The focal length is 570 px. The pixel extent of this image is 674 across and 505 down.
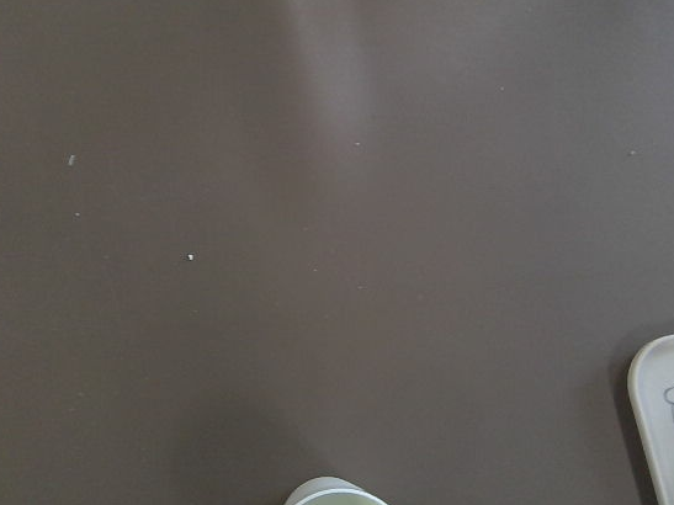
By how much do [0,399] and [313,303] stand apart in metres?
0.201

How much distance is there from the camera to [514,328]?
1.278ft

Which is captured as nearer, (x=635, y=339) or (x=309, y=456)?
(x=309, y=456)

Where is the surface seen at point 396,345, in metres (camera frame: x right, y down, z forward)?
(0.039, 0.062, 0.379)

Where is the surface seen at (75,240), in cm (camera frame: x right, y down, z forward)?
(-16.8, -0.8, 37.0)

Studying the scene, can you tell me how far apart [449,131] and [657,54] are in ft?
0.587

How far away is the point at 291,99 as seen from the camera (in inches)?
15.80

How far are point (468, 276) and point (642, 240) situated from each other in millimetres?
132

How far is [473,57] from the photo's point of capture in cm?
42.1

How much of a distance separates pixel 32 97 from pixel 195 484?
27.4 cm

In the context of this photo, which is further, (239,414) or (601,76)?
(601,76)

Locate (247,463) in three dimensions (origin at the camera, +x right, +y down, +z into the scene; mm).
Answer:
(-56, 133, 357)

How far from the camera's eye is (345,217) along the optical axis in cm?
39.1

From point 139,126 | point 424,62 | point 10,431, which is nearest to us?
point 10,431

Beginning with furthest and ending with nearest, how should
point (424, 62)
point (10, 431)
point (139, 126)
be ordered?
point (424, 62), point (139, 126), point (10, 431)

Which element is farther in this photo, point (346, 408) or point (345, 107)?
point (345, 107)

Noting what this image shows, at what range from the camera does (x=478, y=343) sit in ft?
1.264

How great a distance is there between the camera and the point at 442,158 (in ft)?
1.330

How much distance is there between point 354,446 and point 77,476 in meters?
0.171

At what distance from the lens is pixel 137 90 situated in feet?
1.283

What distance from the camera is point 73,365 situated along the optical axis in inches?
14.04

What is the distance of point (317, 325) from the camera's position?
376mm

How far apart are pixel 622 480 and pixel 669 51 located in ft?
1.048
